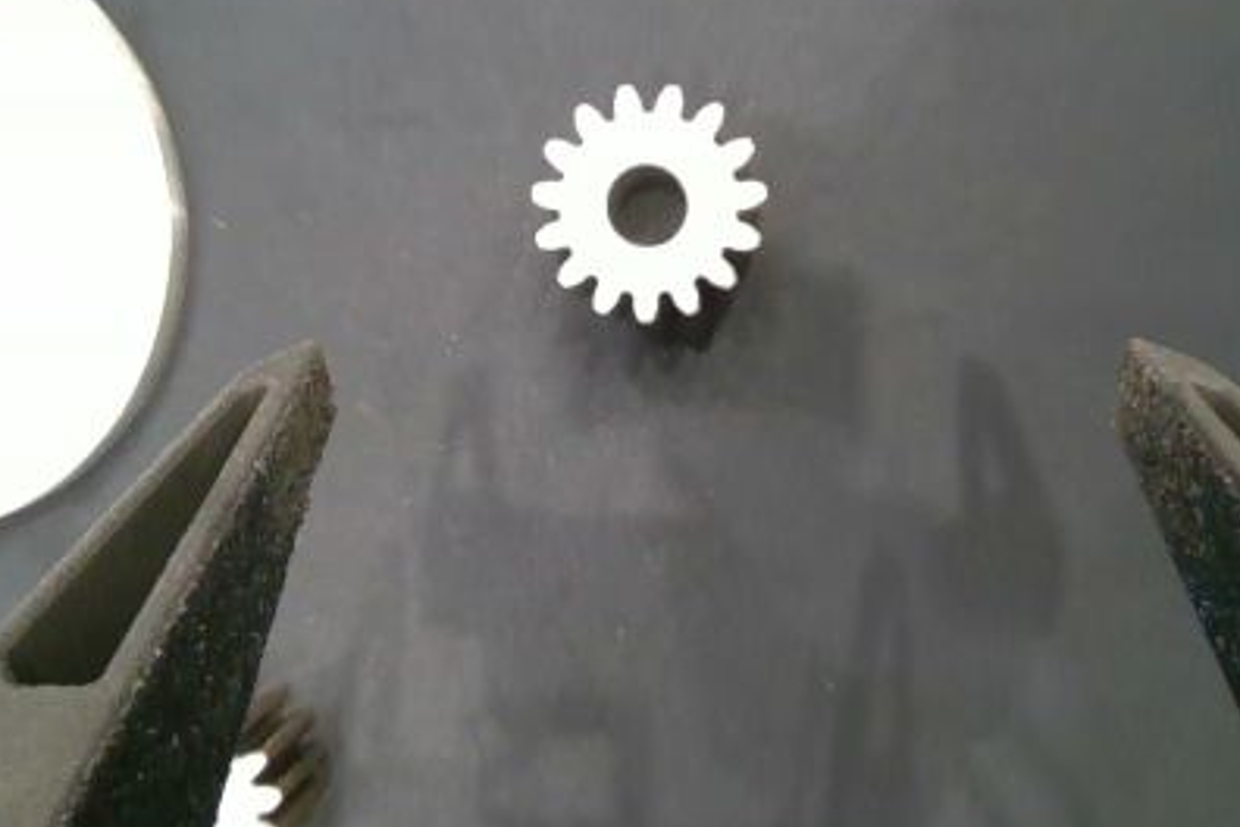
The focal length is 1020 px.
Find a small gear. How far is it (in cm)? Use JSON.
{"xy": [646, 139], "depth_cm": 18.3}
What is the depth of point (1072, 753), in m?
0.213
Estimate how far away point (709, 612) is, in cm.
21.7
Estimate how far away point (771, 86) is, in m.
0.205
